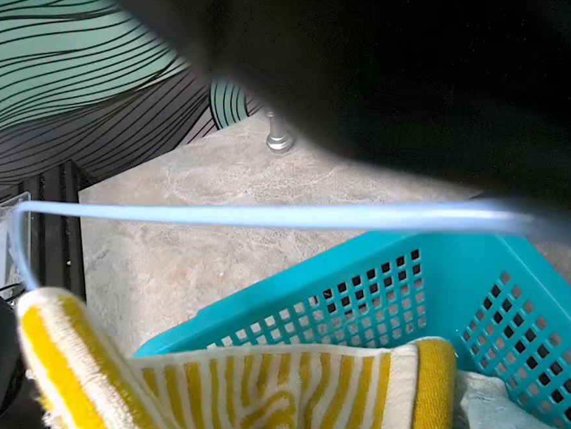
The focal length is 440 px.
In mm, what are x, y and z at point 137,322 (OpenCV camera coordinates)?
(-144, 98, 409)

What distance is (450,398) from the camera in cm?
26.5

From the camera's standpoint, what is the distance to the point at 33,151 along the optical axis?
53.6 cm

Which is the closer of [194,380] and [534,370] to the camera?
[194,380]

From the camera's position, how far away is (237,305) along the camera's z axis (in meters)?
0.284

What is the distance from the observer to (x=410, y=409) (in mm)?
251

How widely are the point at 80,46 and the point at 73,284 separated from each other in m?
0.242

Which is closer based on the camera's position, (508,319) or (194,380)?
(194,380)

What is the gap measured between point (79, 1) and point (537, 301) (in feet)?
1.551

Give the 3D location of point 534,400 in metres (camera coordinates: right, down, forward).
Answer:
(0.154, 0.109, 0.281)

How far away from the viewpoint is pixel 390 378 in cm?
27.7

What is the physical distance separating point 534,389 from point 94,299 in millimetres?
385

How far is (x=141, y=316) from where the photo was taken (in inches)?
16.24

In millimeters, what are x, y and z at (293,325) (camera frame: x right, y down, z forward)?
(5, 73, 303)

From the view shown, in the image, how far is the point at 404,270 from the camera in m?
0.314

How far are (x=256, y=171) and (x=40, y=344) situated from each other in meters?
0.392

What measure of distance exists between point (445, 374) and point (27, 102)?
1.641ft

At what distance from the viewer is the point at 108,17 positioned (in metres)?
0.475

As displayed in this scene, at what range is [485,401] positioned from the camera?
23.1 centimetres

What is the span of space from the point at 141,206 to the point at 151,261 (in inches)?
2.92
